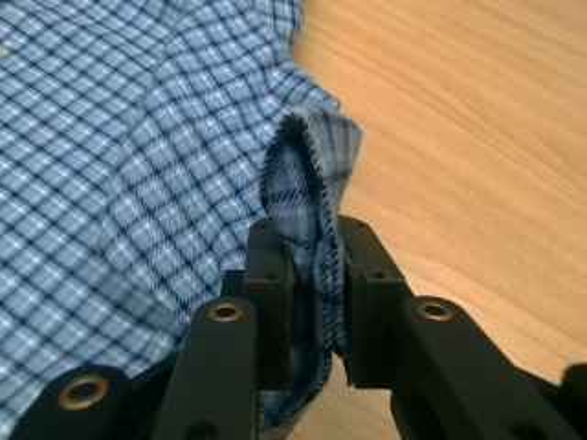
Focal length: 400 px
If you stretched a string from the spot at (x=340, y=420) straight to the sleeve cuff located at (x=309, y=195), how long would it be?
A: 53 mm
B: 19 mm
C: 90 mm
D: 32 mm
C
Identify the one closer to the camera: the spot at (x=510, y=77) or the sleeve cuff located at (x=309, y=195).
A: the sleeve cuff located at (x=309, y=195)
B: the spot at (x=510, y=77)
A
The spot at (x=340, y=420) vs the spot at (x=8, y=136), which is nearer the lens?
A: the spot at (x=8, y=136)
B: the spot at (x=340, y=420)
B
